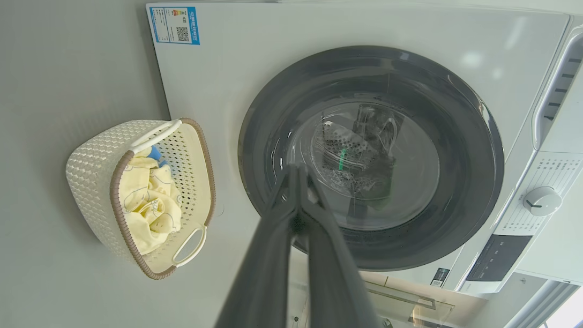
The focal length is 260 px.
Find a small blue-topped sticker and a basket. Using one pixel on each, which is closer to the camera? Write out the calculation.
Small blue-topped sticker: pixel (173, 20), depth ≈ 46.7 cm
Basket: pixel (114, 143), depth ≈ 38.5 cm
Depths: 38.5 < 46.7
Closer: basket
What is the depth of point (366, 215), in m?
0.574
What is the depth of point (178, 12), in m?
0.459
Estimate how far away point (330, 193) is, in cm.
60.9
